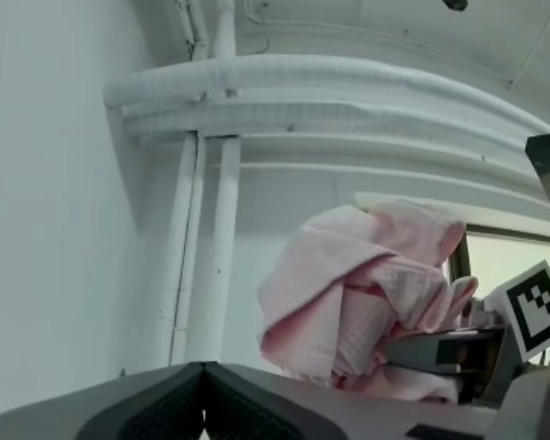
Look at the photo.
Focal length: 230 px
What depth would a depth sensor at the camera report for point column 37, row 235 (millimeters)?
428 mm

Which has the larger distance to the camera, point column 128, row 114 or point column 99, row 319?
point column 128, row 114

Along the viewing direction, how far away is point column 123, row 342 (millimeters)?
862 mm

